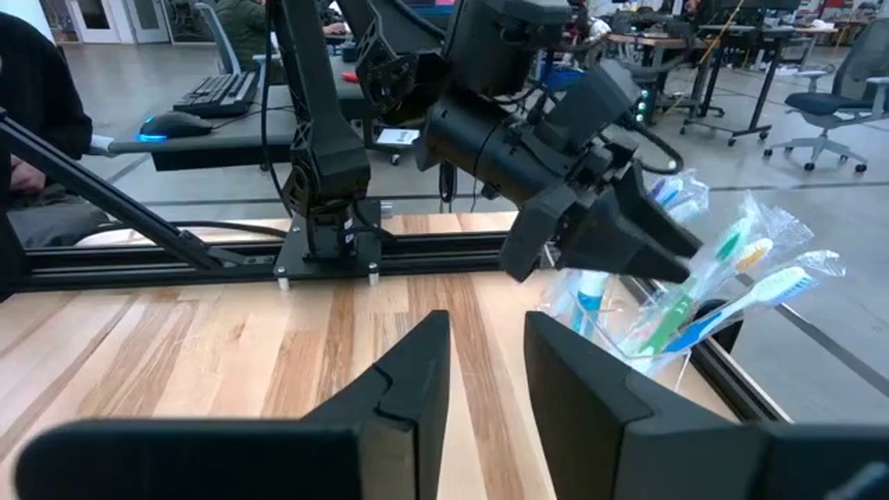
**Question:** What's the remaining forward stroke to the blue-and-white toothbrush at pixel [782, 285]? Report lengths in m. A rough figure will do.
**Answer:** Approx. 0.15 metres

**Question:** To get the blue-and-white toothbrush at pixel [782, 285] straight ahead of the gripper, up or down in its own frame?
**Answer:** Down

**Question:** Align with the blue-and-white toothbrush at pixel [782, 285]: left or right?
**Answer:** Right

